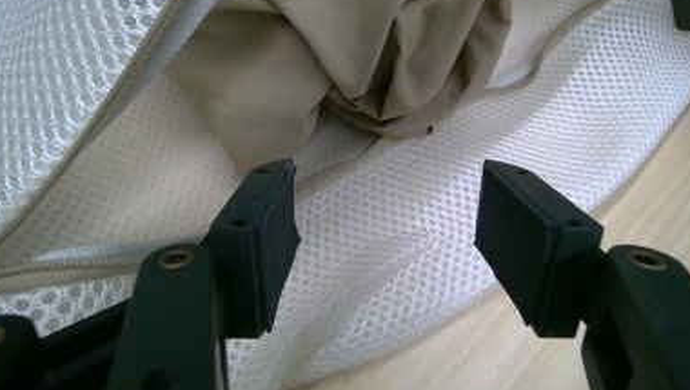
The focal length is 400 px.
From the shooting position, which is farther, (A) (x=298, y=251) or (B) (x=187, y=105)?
(B) (x=187, y=105)

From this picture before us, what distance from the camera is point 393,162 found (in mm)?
176

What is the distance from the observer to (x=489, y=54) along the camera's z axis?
153mm

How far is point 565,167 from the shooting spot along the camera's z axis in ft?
0.62

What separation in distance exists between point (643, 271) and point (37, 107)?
0.14 meters

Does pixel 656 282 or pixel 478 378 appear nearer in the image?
pixel 656 282

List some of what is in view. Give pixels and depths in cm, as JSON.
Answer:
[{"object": "garment", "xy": [358, 54], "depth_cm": 13.4}]

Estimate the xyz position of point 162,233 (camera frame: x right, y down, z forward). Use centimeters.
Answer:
(-7.1, 1.5, 15.7)

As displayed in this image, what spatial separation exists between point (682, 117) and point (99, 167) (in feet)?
0.99

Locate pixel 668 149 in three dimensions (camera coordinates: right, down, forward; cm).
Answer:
(17.8, -2.5, 20.7)

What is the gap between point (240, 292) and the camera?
0.08 meters

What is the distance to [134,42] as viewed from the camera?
9.6cm

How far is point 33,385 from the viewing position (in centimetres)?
5.8

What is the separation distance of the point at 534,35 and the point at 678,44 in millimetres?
76

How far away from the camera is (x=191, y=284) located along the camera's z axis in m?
0.07

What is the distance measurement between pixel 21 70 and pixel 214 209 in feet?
0.25

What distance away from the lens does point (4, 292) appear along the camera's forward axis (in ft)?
0.30

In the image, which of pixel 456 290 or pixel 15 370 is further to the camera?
pixel 456 290
